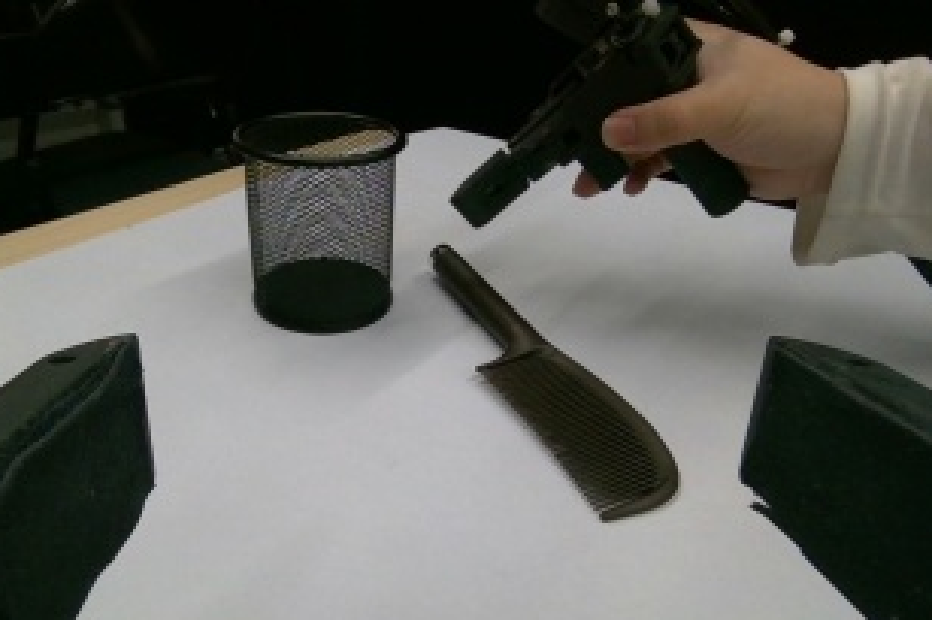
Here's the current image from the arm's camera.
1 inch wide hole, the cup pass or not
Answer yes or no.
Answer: no
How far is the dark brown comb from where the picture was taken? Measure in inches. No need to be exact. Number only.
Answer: 12
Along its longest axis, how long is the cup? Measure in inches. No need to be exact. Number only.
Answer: 5
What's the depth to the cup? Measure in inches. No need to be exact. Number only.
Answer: 14
